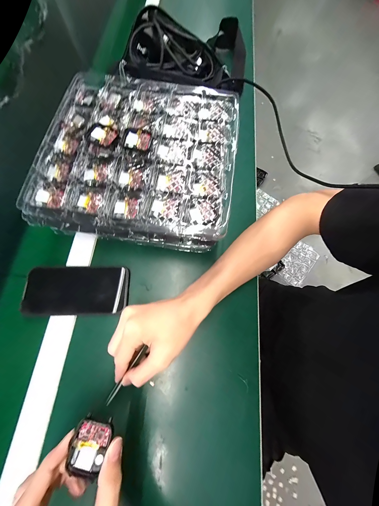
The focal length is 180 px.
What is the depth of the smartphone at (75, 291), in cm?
28.5
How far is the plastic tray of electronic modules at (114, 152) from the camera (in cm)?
27.5
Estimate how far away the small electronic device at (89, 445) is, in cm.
17.6
